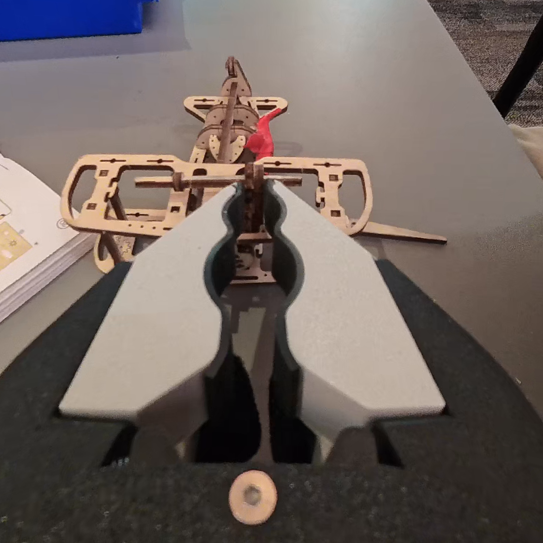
When pixel (76, 129) and pixel (294, 327) are compared by distance to the camera, the closer is pixel (294, 327).
Of pixel (144, 256) and pixel (542, 430), the one nearer the lens is pixel (542, 430).
Taking depth into account, pixel (76, 129) and pixel (144, 256) are 190 millimeters apart.
Pixel (363, 450) sits 62 millimeters from the camera.
Pixel (374, 234) and pixel (12, 266) differ in depth, and the closer of them is pixel (12, 266).
